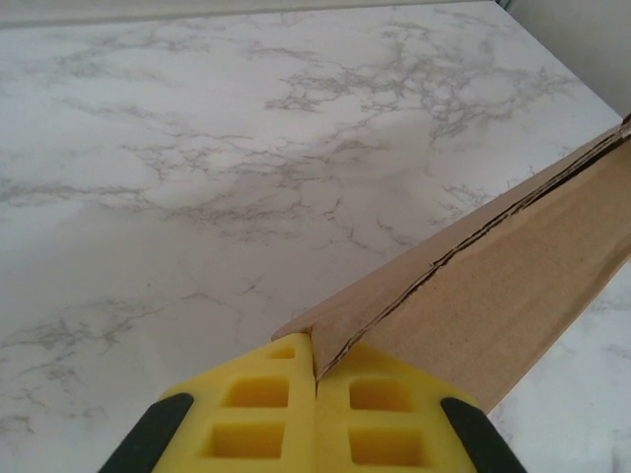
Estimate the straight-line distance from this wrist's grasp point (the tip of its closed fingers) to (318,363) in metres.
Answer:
0.020

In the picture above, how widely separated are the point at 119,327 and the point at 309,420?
0.256 m

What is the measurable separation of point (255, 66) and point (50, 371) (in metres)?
0.370

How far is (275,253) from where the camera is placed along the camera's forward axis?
13.09 inches

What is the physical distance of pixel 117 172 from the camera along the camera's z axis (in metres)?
0.336

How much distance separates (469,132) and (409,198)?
0.160m

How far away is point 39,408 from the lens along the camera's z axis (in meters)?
0.237

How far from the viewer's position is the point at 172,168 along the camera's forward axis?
1.154 feet

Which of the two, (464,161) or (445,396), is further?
(464,161)

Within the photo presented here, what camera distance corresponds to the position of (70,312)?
26.9cm

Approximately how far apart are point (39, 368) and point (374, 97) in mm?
428

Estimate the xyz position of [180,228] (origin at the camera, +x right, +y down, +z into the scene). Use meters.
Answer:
(-0.112, -0.006, 0.323)

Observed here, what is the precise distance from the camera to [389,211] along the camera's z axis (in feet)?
1.273

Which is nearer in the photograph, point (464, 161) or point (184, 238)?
point (184, 238)

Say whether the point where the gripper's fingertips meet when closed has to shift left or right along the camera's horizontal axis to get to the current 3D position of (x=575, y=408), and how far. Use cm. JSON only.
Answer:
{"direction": "right", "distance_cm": 22.0}

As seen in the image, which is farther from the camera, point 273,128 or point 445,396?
point 273,128

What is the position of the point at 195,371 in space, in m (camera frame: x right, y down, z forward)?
(-0.083, 0.095, 0.269)

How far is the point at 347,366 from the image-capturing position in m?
0.075

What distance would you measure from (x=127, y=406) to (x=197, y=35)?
40.9cm

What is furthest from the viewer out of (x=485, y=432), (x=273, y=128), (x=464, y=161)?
(x=464, y=161)

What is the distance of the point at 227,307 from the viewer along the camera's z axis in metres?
0.298

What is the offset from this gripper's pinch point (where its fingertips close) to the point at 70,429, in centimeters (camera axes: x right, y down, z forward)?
(-15.1, 9.0, 14.0)

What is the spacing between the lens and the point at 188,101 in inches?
15.73

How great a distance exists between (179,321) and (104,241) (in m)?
0.090

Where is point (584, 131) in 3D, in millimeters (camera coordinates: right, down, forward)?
(394, -151, 557)

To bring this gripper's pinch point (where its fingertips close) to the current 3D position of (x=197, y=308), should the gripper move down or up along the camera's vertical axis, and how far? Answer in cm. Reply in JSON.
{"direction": "down", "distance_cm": 2.6}

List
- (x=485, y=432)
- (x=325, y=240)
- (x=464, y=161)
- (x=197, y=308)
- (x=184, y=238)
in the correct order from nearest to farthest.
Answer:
(x=485, y=432)
(x=197, y=308)
(x=184, y=238)
(x=325, y=240)
(x=464, y=161)
